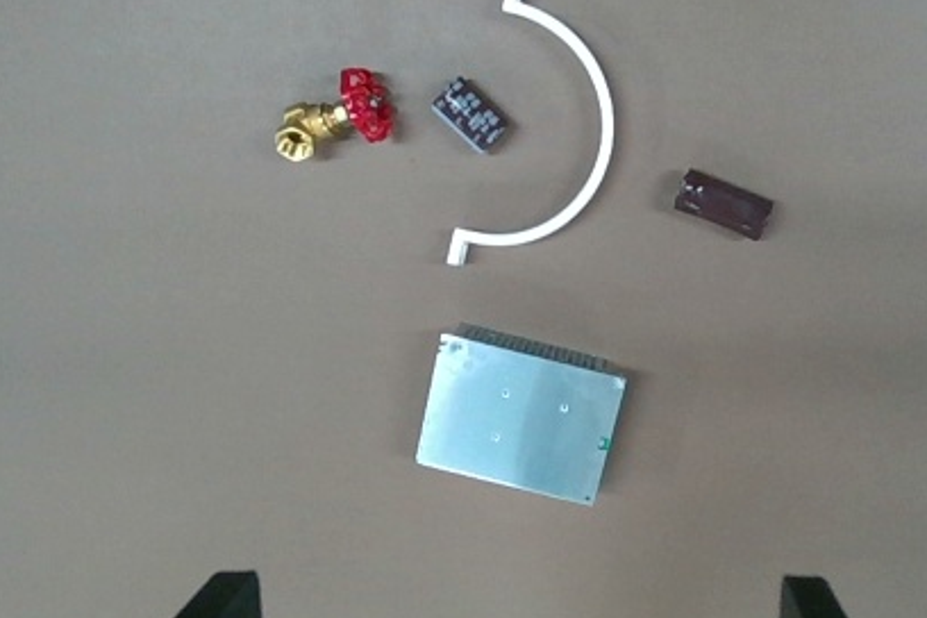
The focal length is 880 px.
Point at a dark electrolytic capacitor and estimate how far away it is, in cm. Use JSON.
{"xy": [473, 114], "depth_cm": 58.0}
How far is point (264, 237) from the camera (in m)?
0.63
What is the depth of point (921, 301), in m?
0.62
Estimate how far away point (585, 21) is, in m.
0.59
